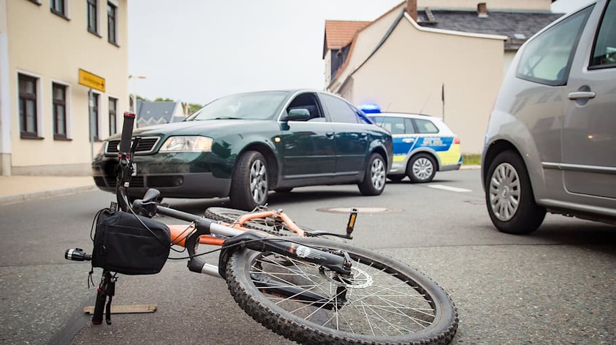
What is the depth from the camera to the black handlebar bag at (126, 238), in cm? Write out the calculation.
Opposite edges: (92, 242), (171, 242)
True span across the line of sight ≈ 32.0 cm
Span in the image = 171 - 92 = 79 px
Focal length ≈ 550 px
Distance from the camera = focal length × true span / span in the image = 550 × 32.0 / 79 = 222.8 cm
